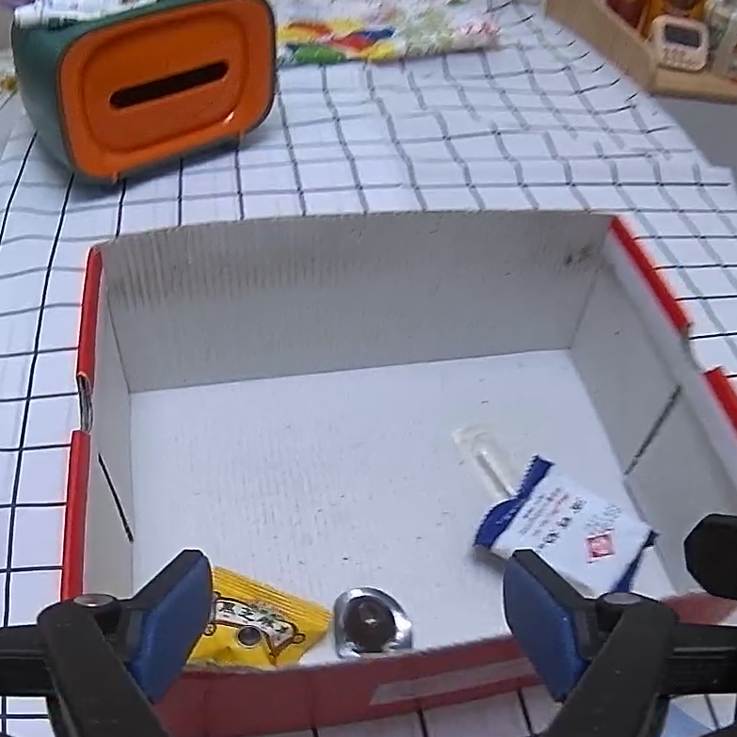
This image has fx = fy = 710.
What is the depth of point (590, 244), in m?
0.378
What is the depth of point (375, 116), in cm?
63.4
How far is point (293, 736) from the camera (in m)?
0.282
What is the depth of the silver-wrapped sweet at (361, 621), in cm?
32.7
